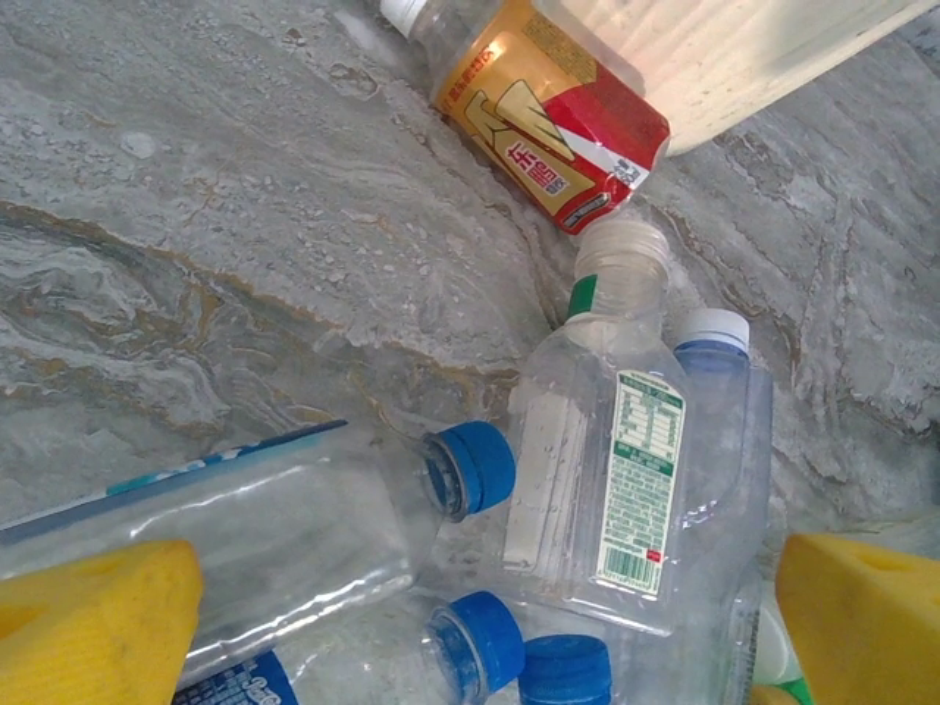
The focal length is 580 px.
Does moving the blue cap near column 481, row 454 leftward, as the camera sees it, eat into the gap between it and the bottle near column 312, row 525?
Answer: yes
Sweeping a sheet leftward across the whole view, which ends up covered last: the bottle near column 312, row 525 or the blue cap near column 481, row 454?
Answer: the bottle
